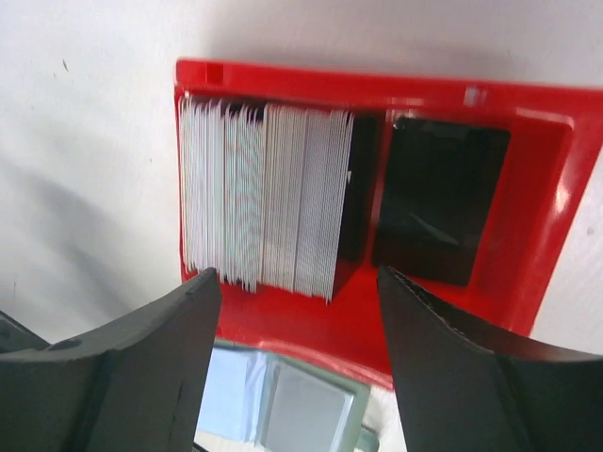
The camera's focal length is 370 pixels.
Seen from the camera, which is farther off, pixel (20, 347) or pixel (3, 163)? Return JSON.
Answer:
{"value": "pixel (3, 163)"}
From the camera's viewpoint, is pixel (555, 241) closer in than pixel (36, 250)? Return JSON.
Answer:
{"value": true}
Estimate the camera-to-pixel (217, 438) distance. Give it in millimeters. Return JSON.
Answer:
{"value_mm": 327}
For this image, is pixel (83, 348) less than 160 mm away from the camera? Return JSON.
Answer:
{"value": true}
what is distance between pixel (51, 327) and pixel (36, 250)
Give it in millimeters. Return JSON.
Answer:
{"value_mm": 85}
